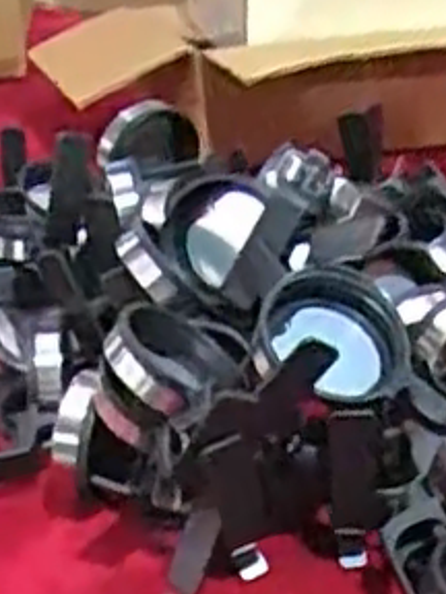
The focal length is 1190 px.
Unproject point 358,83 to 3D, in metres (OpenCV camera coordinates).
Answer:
(0.128, -0.200, 1.132)

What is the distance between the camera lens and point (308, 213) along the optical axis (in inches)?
26.35

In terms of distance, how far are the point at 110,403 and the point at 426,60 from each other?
0.628m

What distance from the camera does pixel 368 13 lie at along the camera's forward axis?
1.218 metres

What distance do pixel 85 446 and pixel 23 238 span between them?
22.1cm

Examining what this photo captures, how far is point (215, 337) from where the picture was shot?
647 millimetres

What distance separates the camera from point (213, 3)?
52.41 inches

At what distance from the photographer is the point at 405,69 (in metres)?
1.133

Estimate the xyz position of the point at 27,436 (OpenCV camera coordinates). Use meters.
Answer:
(-0.107, 0.077, 0.667)

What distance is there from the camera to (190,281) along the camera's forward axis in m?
0.687

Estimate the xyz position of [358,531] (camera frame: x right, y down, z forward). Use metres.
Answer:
(0.069, 0.119, 0.595)

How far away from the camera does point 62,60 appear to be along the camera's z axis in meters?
1.366

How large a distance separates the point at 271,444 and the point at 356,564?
0.074 meters

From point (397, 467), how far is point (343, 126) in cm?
62.7

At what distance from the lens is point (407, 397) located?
552mm

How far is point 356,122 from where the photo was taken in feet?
3.837
